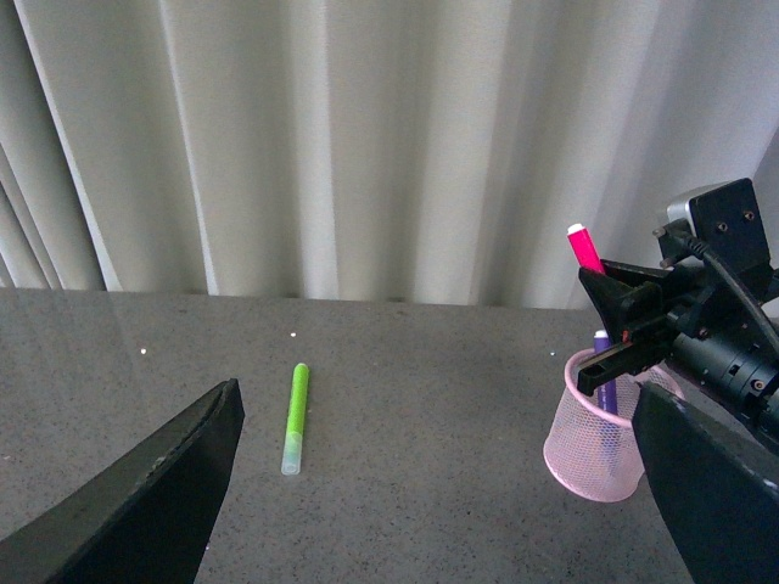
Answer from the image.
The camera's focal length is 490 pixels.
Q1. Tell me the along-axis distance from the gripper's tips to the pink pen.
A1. 8.0 inches

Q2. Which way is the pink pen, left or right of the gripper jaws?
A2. right

